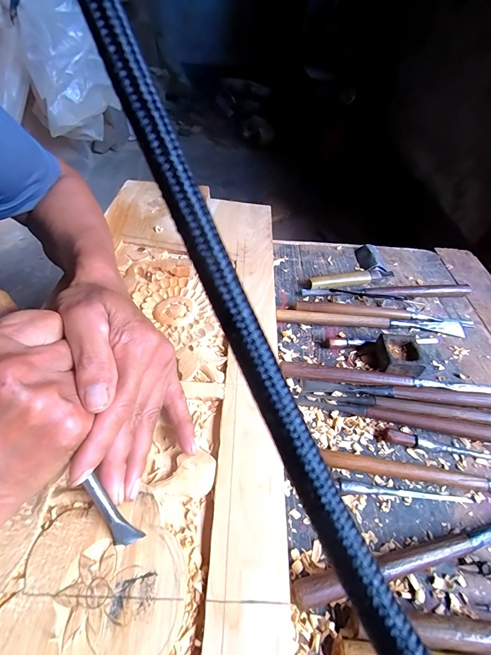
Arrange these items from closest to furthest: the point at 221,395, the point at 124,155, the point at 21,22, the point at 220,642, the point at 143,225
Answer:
1. the point at 220,642
2. the point at 221,395
3. the point at 143,225
4. the point at 21,22
5. the point at 124,155

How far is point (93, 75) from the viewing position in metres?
1.159

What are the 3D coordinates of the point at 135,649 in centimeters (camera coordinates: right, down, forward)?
(-6.1, 17.7, 16.7)

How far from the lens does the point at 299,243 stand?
565 millimetres

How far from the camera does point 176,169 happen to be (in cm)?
248.5

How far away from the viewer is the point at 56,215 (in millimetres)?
329

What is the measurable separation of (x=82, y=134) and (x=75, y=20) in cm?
39.8

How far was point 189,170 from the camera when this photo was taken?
99.81 inches

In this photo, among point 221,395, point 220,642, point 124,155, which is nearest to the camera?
point 220,642

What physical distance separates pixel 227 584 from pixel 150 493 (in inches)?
2.98

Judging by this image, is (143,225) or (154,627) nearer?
(154,627)

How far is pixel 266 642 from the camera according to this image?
172 millimetres

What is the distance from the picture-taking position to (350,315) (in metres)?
0.414

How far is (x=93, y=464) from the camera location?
0.620 ft

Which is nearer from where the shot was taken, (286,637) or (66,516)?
(286,637)

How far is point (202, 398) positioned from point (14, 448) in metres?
0.140

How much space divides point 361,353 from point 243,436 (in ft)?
0.695

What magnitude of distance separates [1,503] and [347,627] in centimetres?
24.5

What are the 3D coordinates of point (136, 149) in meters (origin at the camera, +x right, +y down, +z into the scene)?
(-0.812, -1.328, 2.263)

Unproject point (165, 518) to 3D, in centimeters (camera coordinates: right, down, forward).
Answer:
(-5.6, 13.5, 21.5)

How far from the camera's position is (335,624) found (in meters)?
0.218

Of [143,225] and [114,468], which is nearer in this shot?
[114,468]

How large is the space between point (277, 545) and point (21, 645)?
15.1 cm
